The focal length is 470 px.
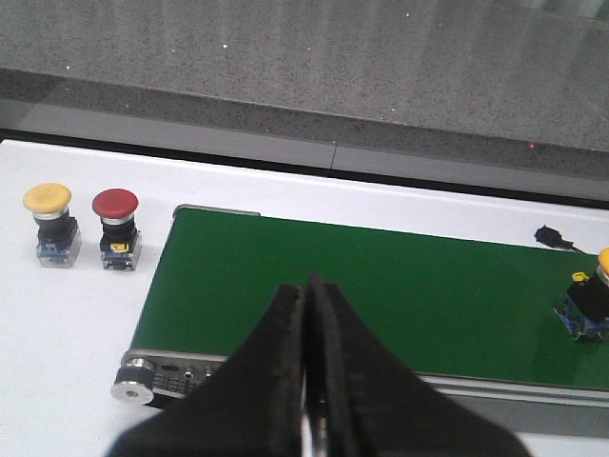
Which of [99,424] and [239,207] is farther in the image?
[239,207]

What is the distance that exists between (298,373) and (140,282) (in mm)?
401

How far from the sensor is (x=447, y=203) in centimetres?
60.7

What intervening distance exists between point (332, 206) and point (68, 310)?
1.001 ft

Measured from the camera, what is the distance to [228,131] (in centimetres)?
58.0

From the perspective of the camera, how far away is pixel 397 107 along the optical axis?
1.928 feet

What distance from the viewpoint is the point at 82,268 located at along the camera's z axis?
450 millimetres

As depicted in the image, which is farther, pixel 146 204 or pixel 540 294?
pixel 146 204

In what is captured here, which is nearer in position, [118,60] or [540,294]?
[540,294]

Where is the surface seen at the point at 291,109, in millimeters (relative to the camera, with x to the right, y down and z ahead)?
(-16, -115, 553)

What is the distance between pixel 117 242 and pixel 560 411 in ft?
1.312

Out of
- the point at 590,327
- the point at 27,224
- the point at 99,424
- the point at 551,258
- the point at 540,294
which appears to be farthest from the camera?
the point at 27,224

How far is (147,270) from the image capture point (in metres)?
0.459

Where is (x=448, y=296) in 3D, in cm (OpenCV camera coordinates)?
(12.2, 7.5, 39.7)

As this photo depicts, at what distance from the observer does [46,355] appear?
37.8 cm

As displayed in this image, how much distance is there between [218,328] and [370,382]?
0.284 m

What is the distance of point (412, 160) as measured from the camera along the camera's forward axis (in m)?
0.609

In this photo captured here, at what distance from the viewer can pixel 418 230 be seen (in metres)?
0.560

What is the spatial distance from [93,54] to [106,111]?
8.0cm

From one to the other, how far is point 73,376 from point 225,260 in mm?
145

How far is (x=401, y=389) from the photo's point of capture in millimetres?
71

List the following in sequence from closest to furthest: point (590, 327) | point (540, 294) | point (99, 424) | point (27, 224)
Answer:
point (99, 424) → point (590, 327) → point (540, 294) → point (27, 224)

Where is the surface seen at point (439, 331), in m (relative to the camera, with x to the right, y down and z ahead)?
(0.105, 0.098, 0.368)
